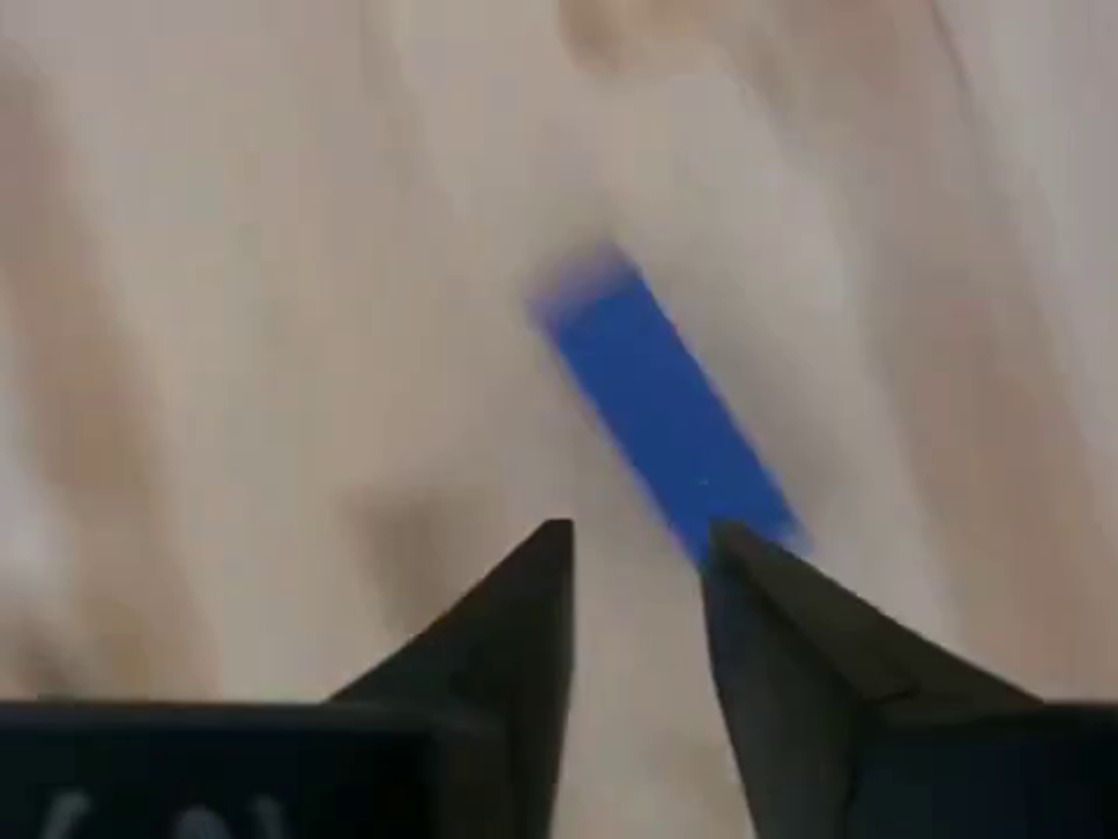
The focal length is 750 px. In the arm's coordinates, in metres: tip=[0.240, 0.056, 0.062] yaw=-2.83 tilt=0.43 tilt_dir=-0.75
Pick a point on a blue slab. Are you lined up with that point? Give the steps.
Blue slab: at (664, 432)
Where the gripper would land: (678, 504)
Error right in the image ≈ -0.004 m
Error up in the image ≈ 0.017 m
Image right, in the arm's axes = (cos(yaw), sin(yaw)) = (cos(-2.83), sin(-2.83)) = (-0.952, -0.307)
Image up, in the arm's axes = (-sin(yaw), cos(yaw)) = (0.307, -0.952)
Move = error right · image right + error up · image up = -0.004 · (-0.952, -0.307) + 0.017 · (0.307, -0.952) = (0.009, -0.015) m
New position = tip + move = (0.240, 0.056) + (0.009, -0.015) = (0.249, 0.041) m
Distance to move = √(0.009² + (-0.015)²) = 0.017 m
Lined up (within 0.02 m)? 0.017 < 0.02, so yes
